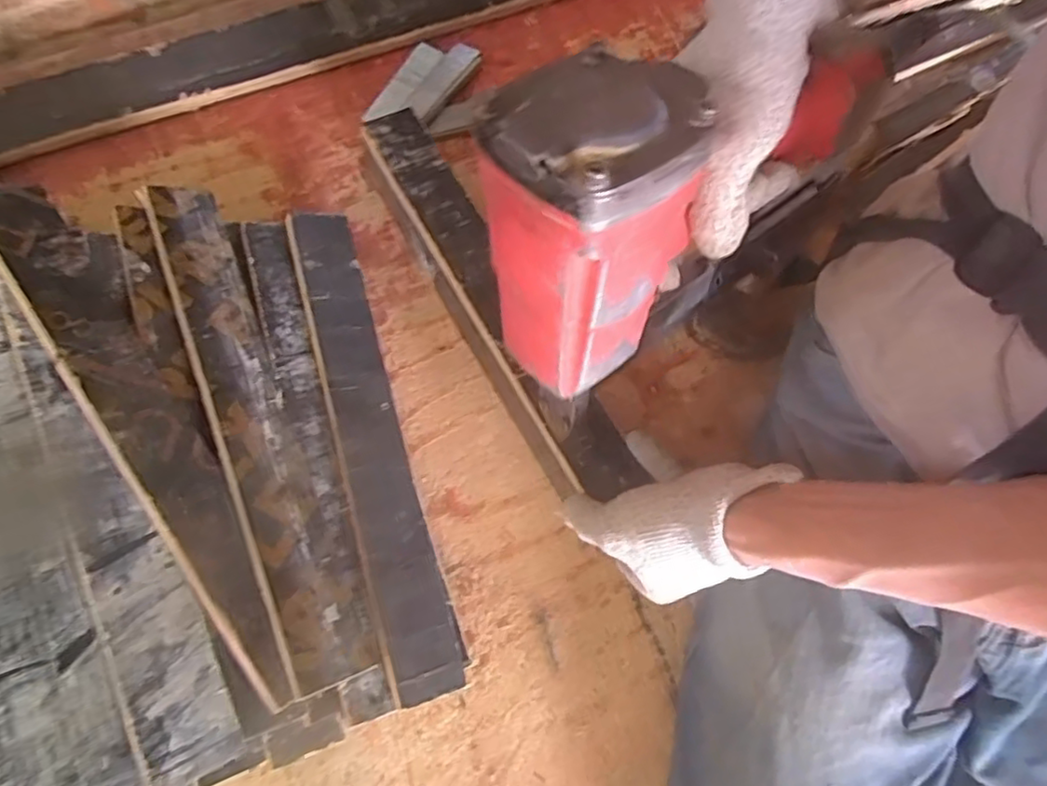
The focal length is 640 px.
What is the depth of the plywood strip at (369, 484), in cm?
46.9
